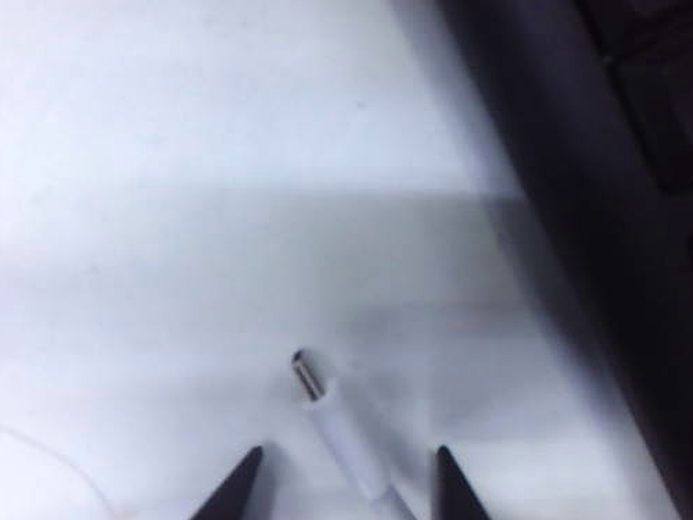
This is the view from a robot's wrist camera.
- In the wrist view, how should the gripper be shifted to sit in line with the keyboard near x=649, y=27? Round it.
- Correction is 4 cm to the right and 6 cm up.
- Needed: the hand-frame displacement taking the fingertips to the silver-tipped connector near x=305, y=373. Round it.
- Shift 1 cm to the left, 1 cm up and 1 cm forward.
- How far in front of the tool tip does the keyboard near x=649, y=27 sit along the approach axis, ignoring sideways offset? Round it.
- 2 cm more.
